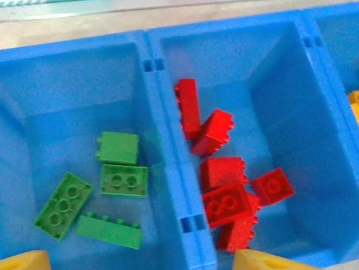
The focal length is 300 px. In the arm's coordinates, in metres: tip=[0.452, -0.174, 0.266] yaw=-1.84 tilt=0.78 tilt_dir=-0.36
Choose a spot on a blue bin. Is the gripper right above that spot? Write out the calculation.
Blue bin: pixel (173, 161)
Going straight down, the gripper lands at: (118, 256)
Offset right in the picture ≈ 0.039 m
Offset up in the picture ≈ 0.072 m
Picture right, in the arm's axes = (cos(yaw), sin(yaw)) = (cos(-1.84), sin(-1.84)) = (-0.266, -0.964)
Picture up, in the arm's axes = (-sin(yaw), cos(yaw)) = (0.964, -0.266)
Move = offset right × picture right + offset up × picture up = 0.039 × (-0.266, -0.964) + 0.072 × (0.964, -0.266) = (0.059, -0.057) m
Target = tip + move = (0.452, -0.174) + (0.059, -0.057) = (0.511, -0.231) m
Distance to move = √(0.059² + (-0.057)²) = 0.082 m
Lined up (within 0.02 m)? 0.082 ≥ 0.02, so no
